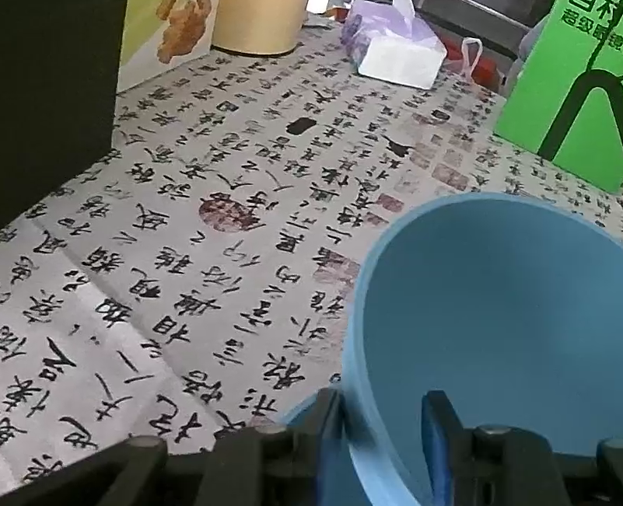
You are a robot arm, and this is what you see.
**Question:** I'd like the distance from the camera to the large blue bowl at <516, 319>.
**Answer:** About 230mm

**Question:** I'd like the distance from the camera to the spot at pixel <453, 102>.
**Answer:** About 739mm

**Question:** I'd like the distance from the camera to the spot at pixel <456, 441>.
**Answer:** About 105mm

**Question:** I'd like the distance from the camera to the spot at pixel <407, 60>.
**Answer:** About 708mm

